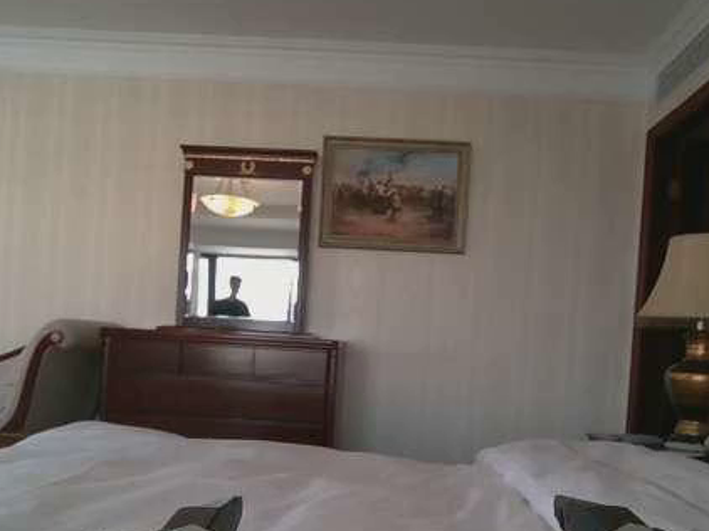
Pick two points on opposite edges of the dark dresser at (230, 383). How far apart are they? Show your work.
Physical size ~ 111.1 cm
Edge pixels: (103, 375), (334, 391)
Size in the image = sqrt((334 - 103)**2 + (391 - 375)**2) = 232 px
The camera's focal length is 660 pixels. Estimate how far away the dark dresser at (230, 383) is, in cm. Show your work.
Depth = focal length * physical size / size in the image = 660 * 111.1 / 232 = 316.1 cm
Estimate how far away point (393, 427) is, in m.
3.575
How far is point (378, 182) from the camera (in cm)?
354.4
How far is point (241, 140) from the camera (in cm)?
357.4
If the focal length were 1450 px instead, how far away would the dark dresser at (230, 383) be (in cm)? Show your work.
Depth = focal length * physical size / size in the image = 1450 * 111.1 / 232 = 694.4 cm
